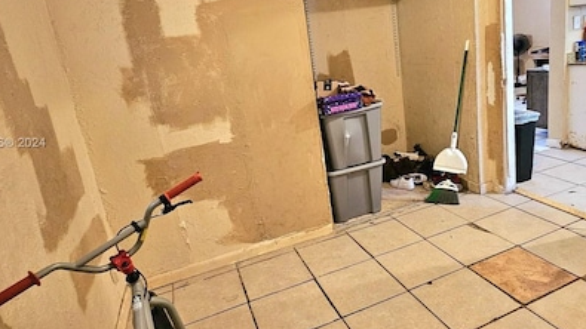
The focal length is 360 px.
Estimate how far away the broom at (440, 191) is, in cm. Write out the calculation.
Opposite edges: (424, 200), (459, 200)
Actual size ≈ 28.2 cm
Apparent size = 459 - 424 = 35 px
Depth = focal length * actual size / apparent size = 360 * 28.2 / 35 = 290.1 cm
